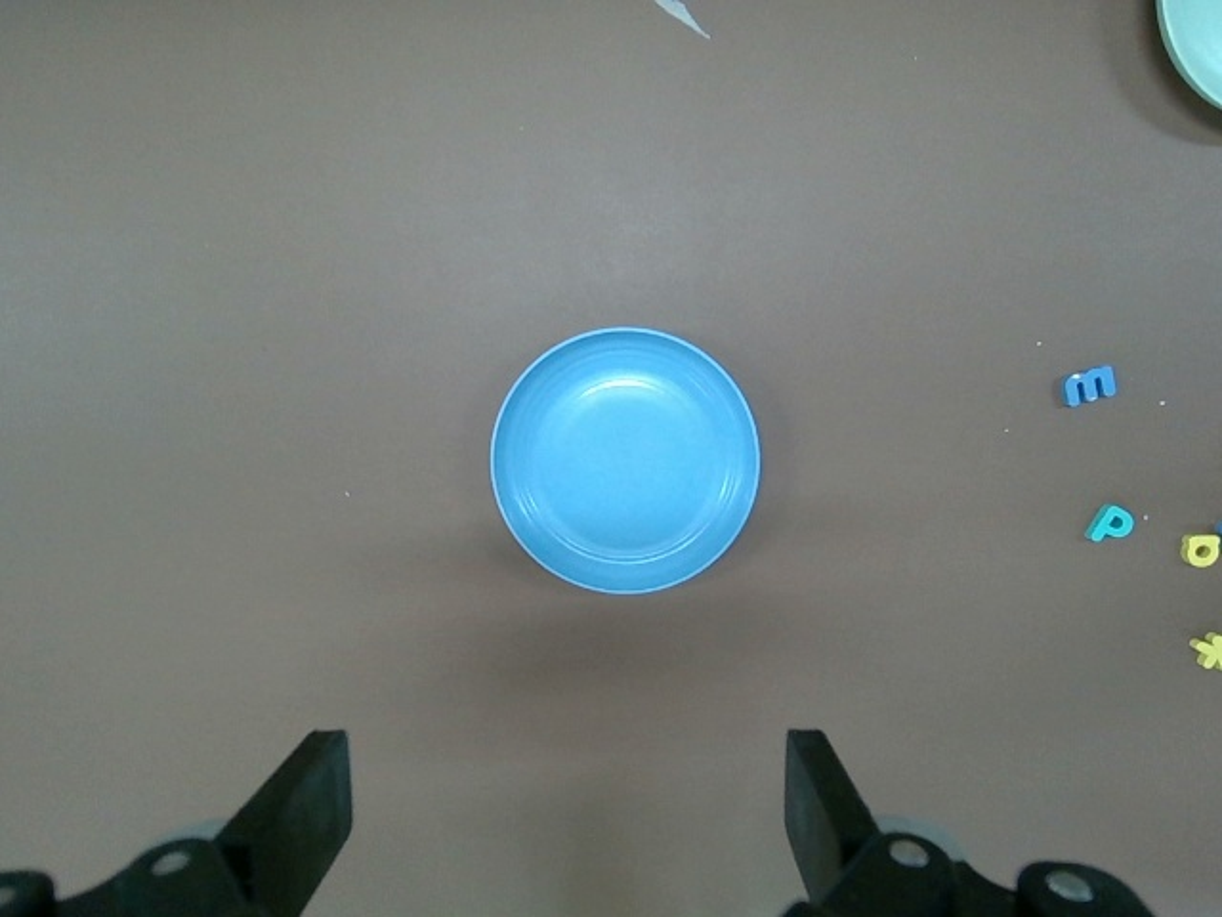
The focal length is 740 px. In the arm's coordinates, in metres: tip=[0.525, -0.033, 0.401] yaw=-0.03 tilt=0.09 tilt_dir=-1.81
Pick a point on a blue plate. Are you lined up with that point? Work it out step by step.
Blue plate: at (625, 444)
Where the gripper would land: (613, 458)
Error right in the image ≈ 0.010 m
Error up in the image ≈ 0.010 m
Image right, in the arm's axes = (cos(yaw), sin(yaw)) = (cos(-0.03), sin(-0.03)) = (1.000, -0.030)
Image up, in the arm's axes = (-sin(yaw), cos(yaw)) = (0.030, 1.000)
Move = error right × image right + error up × image up = 0.010 × (1.000, -0.030) + 0.010 × (0.030, 1.000) = (0.010, 0.010) m
Goal = tip + move = (0.525, -0.033) + (0.010, 0.010) = (0.535, -0.023) m
Distance to move = √(0.010² + 0.010²) = 0.014 m
Lined up (within 0.02 m)? 0.014 < 0.02, so yes
